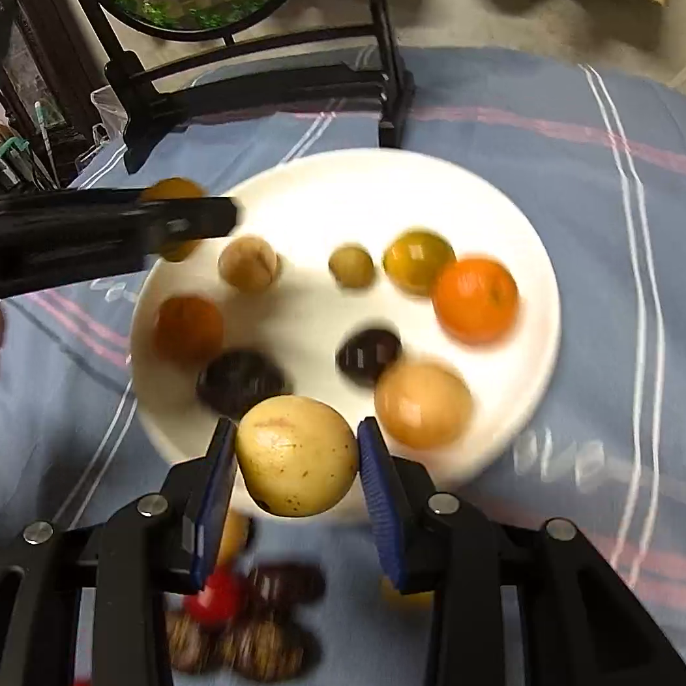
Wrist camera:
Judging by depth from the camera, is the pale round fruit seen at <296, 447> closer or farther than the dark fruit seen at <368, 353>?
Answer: closer
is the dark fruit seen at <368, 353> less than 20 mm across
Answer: no
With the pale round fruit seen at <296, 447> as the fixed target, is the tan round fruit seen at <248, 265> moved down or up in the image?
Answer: down
